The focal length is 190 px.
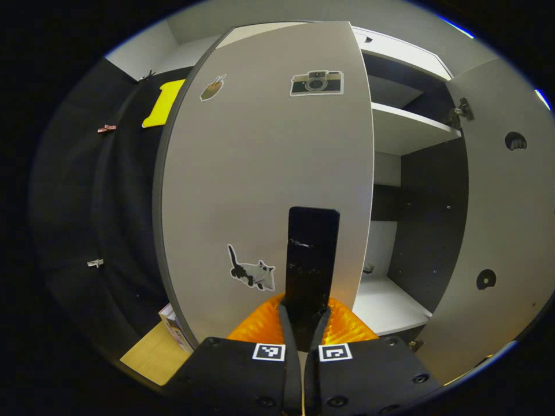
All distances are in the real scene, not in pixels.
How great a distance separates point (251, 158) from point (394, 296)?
51.1cm

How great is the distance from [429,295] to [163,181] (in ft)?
1.873

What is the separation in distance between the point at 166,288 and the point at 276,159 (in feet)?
0.897

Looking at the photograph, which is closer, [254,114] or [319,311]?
[319,311]

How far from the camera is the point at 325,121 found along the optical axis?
5.94 inches

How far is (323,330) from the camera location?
80mm

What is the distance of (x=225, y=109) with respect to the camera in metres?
0.188

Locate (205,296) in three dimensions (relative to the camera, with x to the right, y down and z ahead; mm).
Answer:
(-105, 138, 220)

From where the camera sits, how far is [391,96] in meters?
0.339

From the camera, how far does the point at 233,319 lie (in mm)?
216

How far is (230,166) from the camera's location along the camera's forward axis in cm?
18.8

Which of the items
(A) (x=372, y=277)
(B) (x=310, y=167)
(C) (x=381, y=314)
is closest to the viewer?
(B) (x=310, y=167)

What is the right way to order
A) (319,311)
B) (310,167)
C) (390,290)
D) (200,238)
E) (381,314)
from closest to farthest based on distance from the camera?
(319,311), (310,167), (200,238), (381,314), (390,290)

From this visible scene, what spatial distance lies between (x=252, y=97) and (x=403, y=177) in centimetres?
49.5

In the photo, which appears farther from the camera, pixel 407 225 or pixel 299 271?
pixel 407 225

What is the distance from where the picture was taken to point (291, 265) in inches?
4.64

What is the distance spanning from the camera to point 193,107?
204mm

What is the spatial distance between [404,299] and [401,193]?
0.354 m

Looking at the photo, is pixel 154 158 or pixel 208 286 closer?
pixel 208 286

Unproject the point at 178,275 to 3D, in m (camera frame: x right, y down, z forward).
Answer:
(-0.147, 0.110, 0.225)

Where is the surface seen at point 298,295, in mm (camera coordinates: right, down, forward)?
(13, 69, 114)

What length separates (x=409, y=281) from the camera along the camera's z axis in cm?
37.2

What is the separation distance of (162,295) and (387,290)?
3.056 feet
